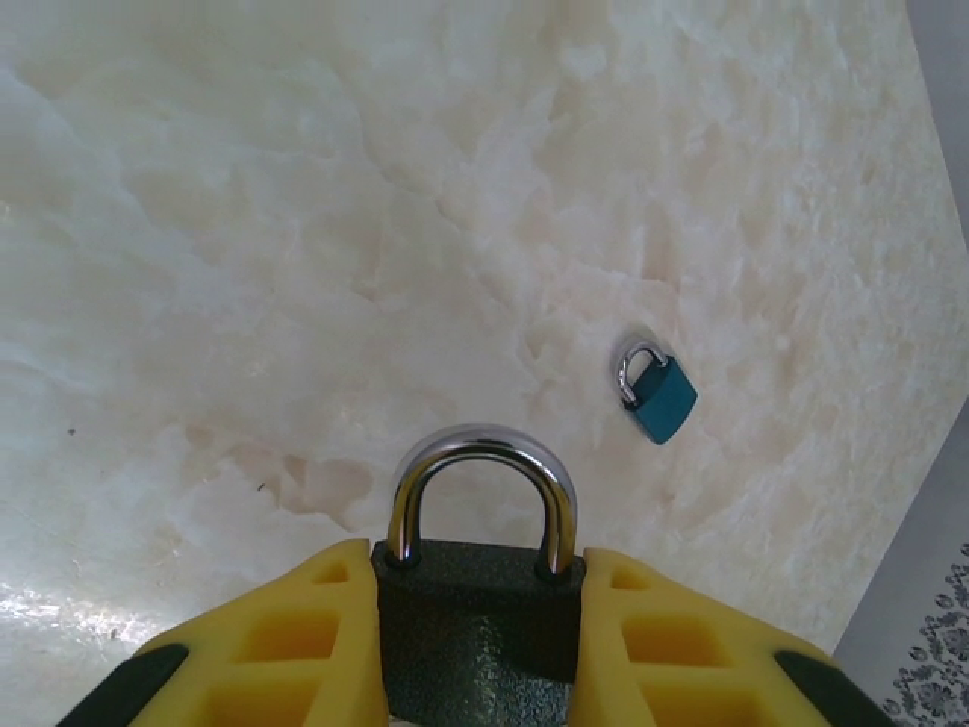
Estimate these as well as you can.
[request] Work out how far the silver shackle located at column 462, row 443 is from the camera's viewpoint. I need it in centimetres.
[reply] Roughly 8.0 cm.
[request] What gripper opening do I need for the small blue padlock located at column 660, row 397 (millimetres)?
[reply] Roughly 36 mm.
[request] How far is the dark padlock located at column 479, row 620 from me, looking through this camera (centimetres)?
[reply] Roughly 8.1 cm.
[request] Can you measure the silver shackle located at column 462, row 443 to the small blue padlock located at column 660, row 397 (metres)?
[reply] Roughly 0.250 m.
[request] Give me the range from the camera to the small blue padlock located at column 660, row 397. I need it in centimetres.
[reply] Roughly 31.0 cm.
